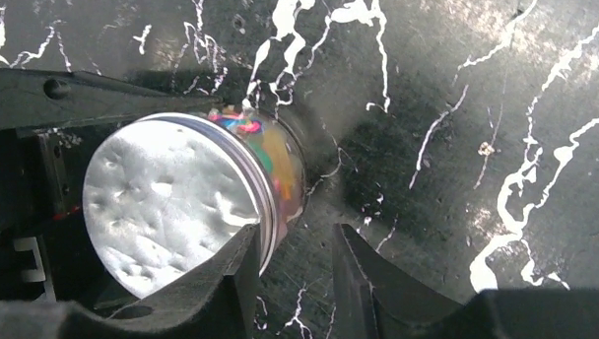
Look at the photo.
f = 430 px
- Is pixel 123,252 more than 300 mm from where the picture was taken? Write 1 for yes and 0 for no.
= 0
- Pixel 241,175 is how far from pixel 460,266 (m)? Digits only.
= 0.123
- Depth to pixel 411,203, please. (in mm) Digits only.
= 210
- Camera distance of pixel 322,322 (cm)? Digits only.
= 24.0
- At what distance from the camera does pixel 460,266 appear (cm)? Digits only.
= 21.0
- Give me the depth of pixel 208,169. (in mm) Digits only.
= 160
